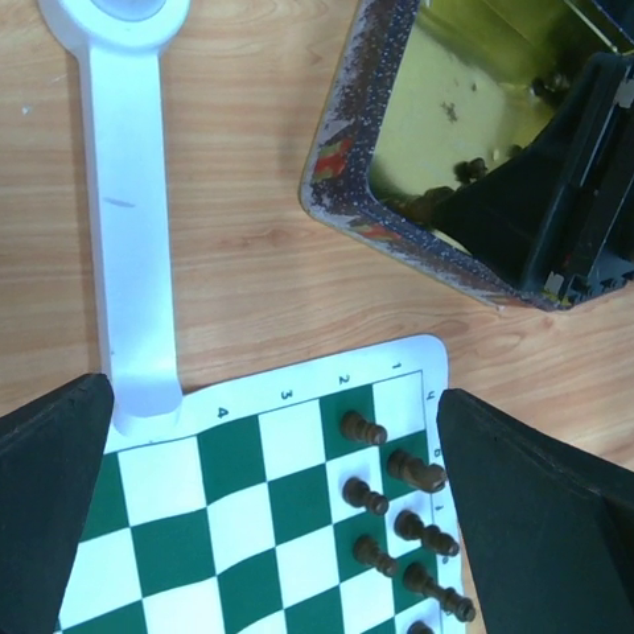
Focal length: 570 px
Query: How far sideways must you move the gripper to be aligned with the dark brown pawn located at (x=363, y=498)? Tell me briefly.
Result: Probably 4.9 centimetres to the right.
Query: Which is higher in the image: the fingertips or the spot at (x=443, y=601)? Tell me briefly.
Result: The fingertips are higher in the image.
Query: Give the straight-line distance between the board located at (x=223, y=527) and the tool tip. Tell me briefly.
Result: 16.5 centimetres from the fingertips.
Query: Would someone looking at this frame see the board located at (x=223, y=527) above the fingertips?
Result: Nope.
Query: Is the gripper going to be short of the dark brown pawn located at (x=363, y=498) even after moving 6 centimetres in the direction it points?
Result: Nope.
